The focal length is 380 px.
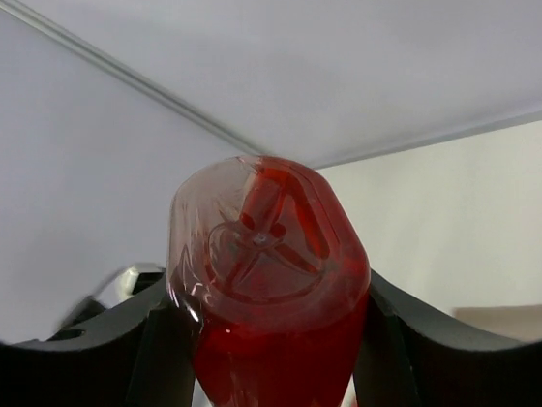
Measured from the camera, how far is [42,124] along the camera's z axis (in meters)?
0.85

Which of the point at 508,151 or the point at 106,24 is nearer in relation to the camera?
the point at 508,151

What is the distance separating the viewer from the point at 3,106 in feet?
2.68

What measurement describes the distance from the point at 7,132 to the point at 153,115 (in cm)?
31.4

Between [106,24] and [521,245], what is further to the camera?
[106,24]

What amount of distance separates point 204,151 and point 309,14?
0.55 metres

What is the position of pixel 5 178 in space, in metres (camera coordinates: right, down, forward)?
(-0.565, -0.052, 0.809)

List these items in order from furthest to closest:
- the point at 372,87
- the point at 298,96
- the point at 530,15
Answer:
the point at 298,96
the point at 372,87
the point at 530,15

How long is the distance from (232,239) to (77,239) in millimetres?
880

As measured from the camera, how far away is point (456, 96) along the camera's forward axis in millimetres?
579

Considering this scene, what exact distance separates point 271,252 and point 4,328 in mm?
927

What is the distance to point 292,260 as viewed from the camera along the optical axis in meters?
0.10

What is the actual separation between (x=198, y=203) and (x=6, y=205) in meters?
0.87

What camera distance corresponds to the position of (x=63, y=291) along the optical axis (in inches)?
33.60

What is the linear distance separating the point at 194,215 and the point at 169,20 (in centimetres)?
67.6

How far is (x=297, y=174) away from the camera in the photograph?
0.431 feet

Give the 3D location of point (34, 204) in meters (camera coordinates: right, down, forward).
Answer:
(-0.518, 0.003, 0.832)

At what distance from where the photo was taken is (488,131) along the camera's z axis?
0.58m

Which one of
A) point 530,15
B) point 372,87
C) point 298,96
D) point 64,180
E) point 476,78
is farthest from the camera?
point 64,180

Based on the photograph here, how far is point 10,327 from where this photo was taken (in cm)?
80.3

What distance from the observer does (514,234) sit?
0.47 meters

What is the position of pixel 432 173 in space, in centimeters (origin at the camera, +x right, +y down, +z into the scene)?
(27.5, -5.0, 64.0)

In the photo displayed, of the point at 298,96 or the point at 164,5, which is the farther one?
the point at 298,96
